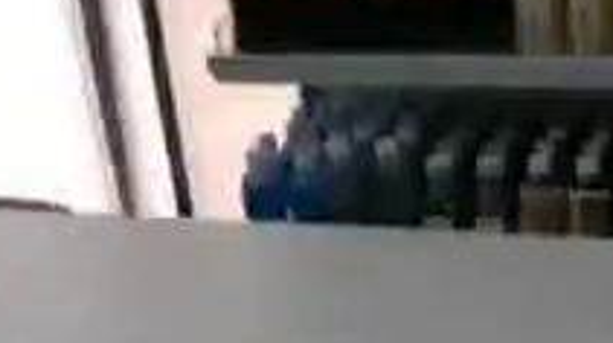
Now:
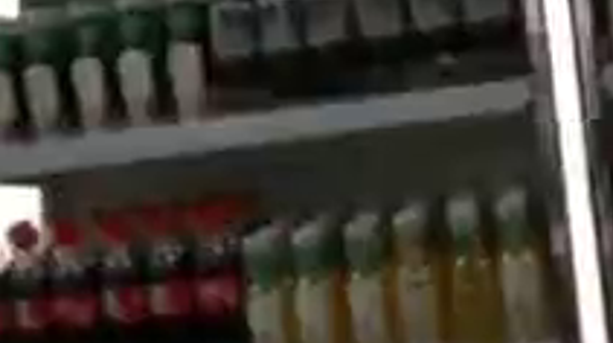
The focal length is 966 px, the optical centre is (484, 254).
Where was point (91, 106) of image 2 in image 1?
out of view
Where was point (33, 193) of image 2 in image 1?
out of view
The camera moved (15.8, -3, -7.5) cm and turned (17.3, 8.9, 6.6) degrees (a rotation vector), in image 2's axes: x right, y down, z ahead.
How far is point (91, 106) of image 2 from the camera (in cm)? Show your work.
In image 1: out of view, so can't triangulate
Depth ≈ 138.4 cm
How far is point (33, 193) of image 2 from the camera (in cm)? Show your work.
In image 1: out of view, so can't triangulate
Depth ≈ 187.6 cm
